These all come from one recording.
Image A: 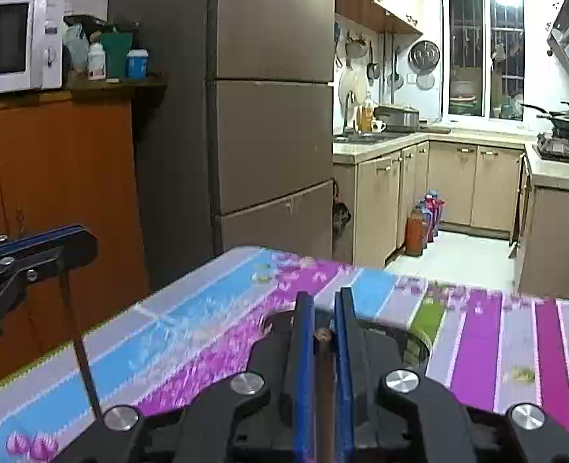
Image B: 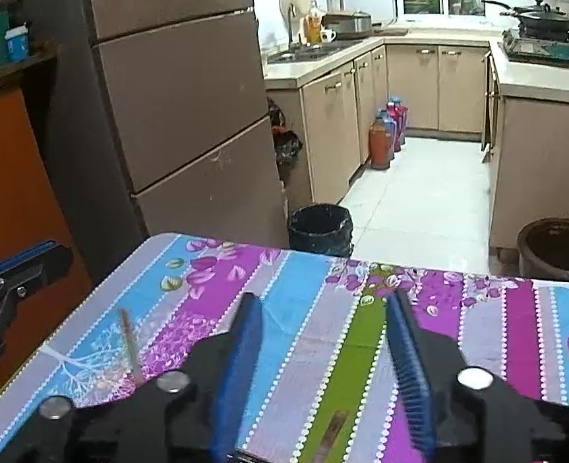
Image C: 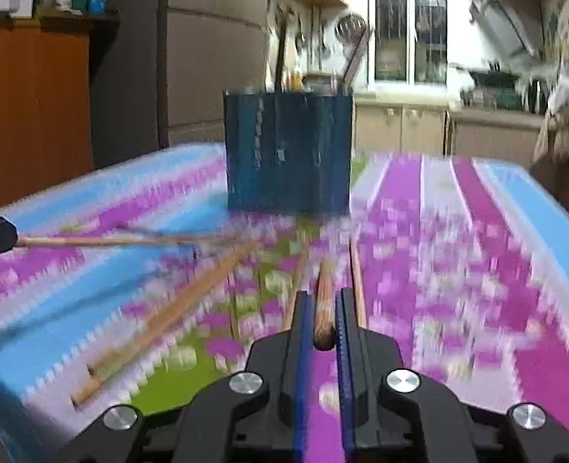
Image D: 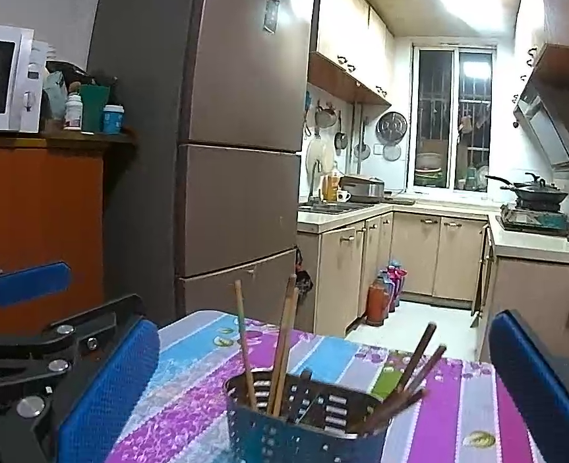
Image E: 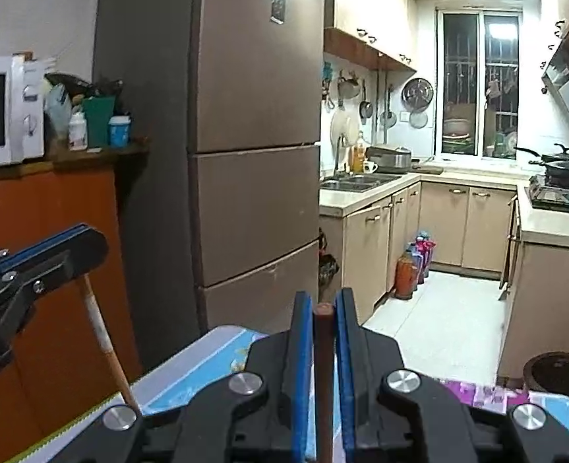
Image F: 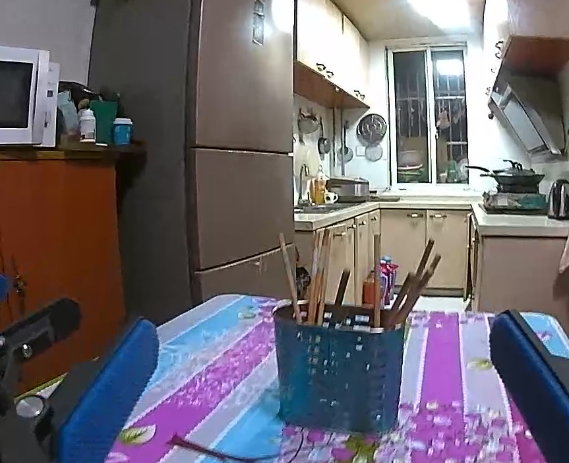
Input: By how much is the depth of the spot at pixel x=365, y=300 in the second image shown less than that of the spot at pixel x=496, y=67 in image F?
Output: 5.1 ft
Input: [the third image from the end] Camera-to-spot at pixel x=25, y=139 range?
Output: roughly 2.7 ft
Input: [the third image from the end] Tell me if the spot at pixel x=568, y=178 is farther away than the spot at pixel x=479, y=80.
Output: no
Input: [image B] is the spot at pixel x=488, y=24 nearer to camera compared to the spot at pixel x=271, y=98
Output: no
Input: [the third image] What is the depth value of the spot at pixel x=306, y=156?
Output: roughly 1.4 ft
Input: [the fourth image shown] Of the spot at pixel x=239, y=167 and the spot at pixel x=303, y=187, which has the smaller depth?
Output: the spot at pixel x=239, y=167
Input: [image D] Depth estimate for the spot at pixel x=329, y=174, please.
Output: roughly 10.6 ft
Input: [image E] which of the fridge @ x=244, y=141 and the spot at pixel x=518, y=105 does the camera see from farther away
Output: the spot at pixel x=518, y=105
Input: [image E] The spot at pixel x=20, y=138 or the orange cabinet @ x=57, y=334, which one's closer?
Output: the spot at pixel x=20, y=138
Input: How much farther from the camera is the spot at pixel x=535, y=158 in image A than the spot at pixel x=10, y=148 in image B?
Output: 3.3 ft
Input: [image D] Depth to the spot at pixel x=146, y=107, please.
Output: roughly 3.5 ft
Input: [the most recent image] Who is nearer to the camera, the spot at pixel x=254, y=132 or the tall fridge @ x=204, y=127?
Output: the tall fridge @ x=204, y=127
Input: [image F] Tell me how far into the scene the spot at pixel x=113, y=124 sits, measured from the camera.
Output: roughly 3.6 ft
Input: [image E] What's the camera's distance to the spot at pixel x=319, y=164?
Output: roughly 4.6 ft
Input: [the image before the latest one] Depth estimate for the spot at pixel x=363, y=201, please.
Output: roughly 6.7 ft
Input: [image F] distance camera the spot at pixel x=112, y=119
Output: roughly 3.6 ft
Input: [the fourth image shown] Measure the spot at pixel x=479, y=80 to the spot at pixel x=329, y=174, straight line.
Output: roughly 5.4 ft
